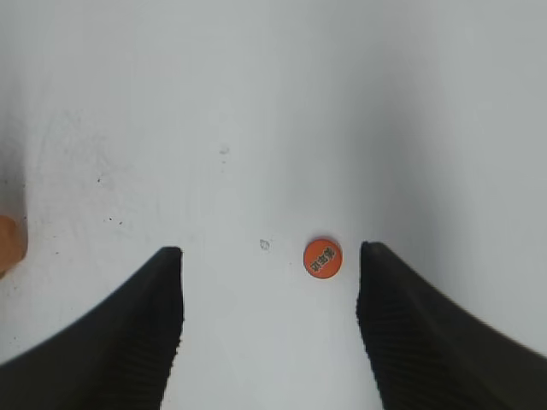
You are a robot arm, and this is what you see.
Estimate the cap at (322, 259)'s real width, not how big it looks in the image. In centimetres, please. My estimate is 2.9 cm.
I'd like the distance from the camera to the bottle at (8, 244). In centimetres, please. 34.7 cm from the camera.
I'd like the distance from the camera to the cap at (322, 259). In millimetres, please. Somewhere near 311 mm.
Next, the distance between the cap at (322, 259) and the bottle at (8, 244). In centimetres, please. Just about 25.7 cm.
